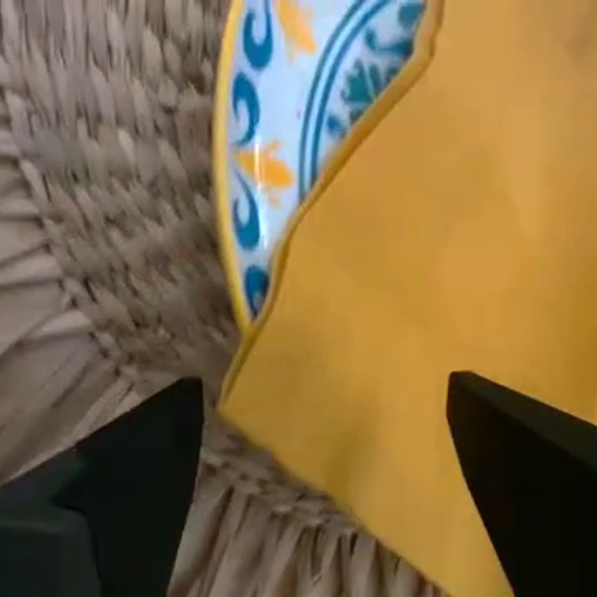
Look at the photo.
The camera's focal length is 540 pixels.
How much should the hand move in the plane normal to the approach direction to point right at the plate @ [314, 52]?
(A) left by 0.2 cm, down by 6.8 cm (B) left by 0.2 cm, up by 6.8 cm
Answer: (B)
In gripper-forward terms, how far away is the plate from the tips?
(A) 6.3 cm (B) 4.3 cm
Answer: (B)
